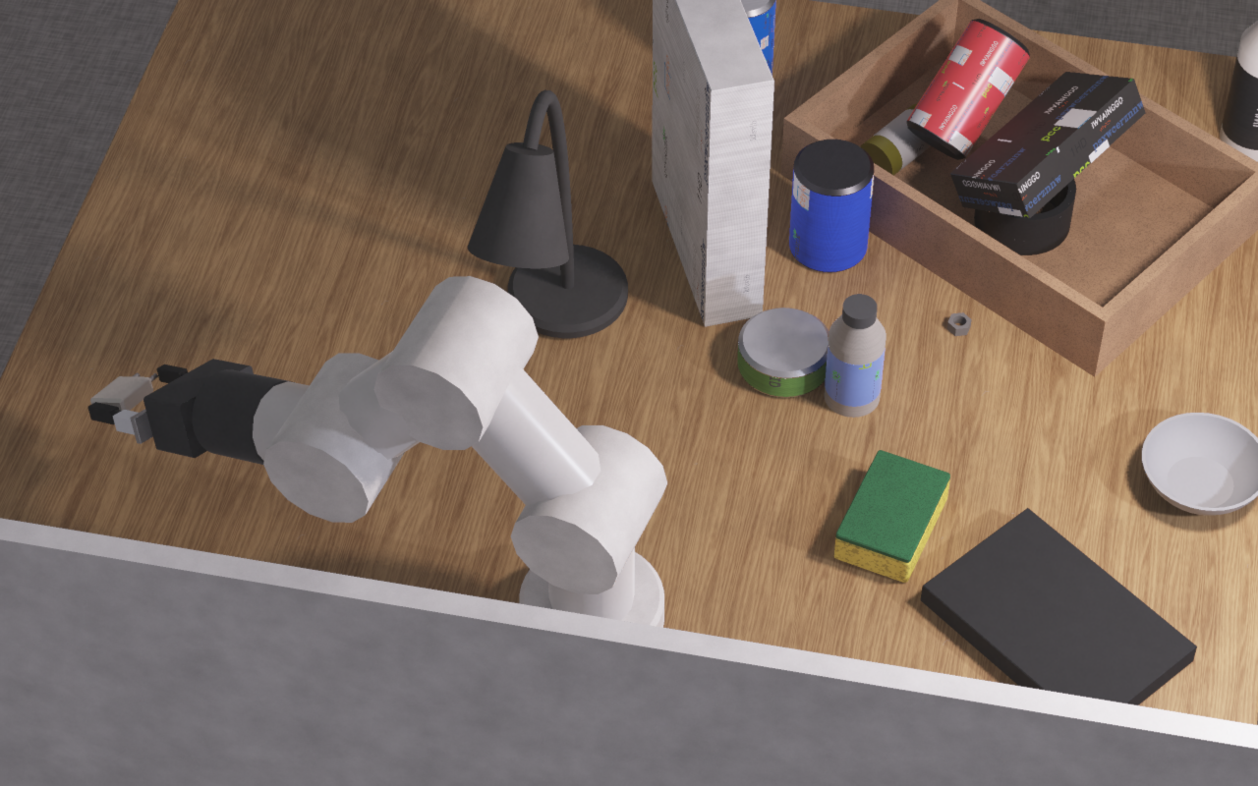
The estimated depth of the can @ column 783, row 352 from the camera is 2.44 meters.
The distance between the lens and the nut @ column 957, row 328 is 2.49 meters.
The distance from the nut @ column 957, row 328 to the bottle @ column 855, row 359 is 0.16 meters.
The bowl @ column 1202, row 463 is at a depth of 2.39 meters.
